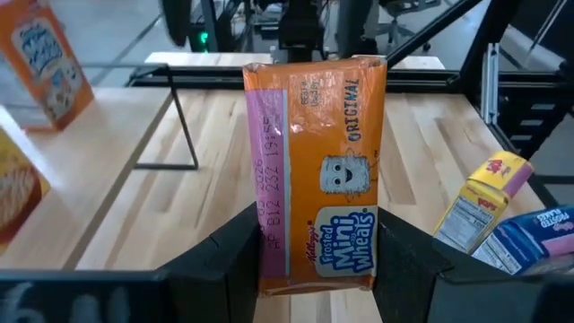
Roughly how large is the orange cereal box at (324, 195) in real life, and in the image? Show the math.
Actual size: about 6.6 cm
Edges: (314, 63), (331, 288)
Apparent size = sqrt((331 - 314)^2 + (288 - 63)^2) = 226 px
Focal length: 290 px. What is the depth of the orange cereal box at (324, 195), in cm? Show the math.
Depth = focal length * actual size / apparent size = 290 * 6.6 / 226 = 8.5 cm
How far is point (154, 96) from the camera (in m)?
0.361
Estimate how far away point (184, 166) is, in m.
0.479
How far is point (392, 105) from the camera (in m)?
0.607
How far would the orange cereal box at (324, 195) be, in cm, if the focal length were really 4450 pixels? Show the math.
Depth = focal length * actual size / apparent size = 4450 * 6.6 / 226 = 130.0 cm
